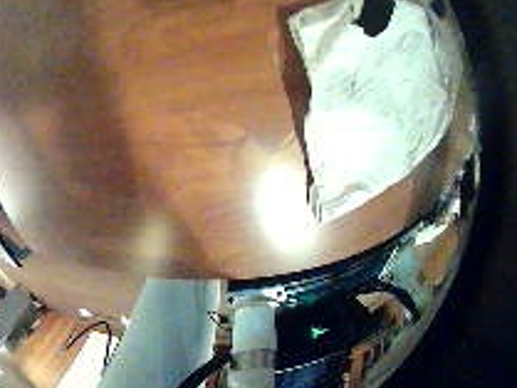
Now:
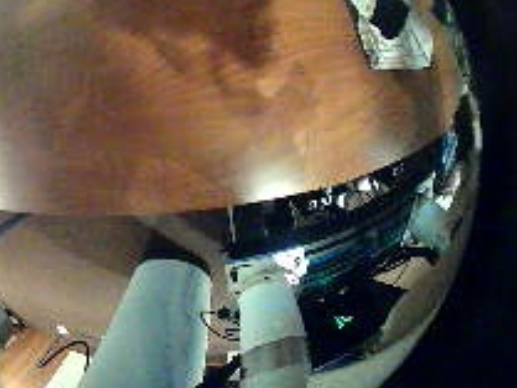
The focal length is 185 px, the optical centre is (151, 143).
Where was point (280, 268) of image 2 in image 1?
[265, 297]
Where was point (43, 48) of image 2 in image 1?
[68, 168]
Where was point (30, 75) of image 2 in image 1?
[61, 186]
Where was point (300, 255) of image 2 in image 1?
[281, 290]
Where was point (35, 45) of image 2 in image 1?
[59, 162]
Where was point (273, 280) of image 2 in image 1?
[258, 306]
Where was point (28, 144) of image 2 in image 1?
[69, 230]
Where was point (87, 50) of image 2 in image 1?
[114, 184]
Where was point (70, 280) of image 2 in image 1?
[90, 271]
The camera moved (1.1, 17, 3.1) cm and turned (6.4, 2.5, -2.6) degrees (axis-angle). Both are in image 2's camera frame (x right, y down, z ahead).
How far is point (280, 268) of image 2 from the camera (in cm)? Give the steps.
Same point in image 1: (265, 297)
Lens distortion: too large to triangulate
Depth by eye ≈ 21.3 cm
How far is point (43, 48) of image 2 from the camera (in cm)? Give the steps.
Same point in image 1: (68, 168)
Lens distortion: too large to triangulate
Depth by eye ≈ 19.1 cm
